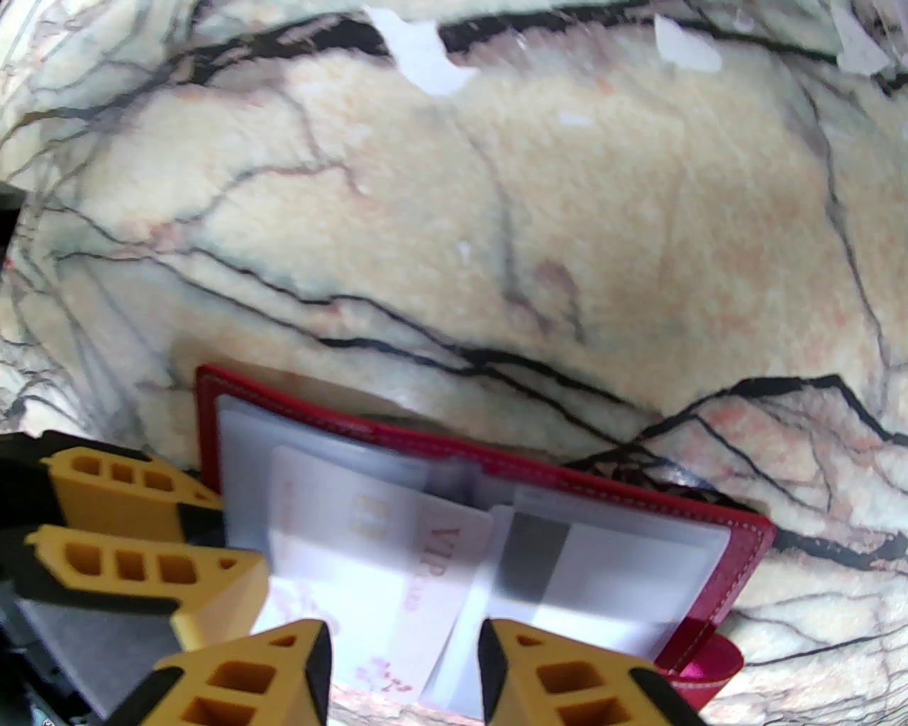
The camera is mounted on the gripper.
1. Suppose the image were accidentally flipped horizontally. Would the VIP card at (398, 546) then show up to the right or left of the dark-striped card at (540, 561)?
Right.
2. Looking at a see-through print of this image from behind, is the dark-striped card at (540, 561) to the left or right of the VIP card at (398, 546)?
Left.
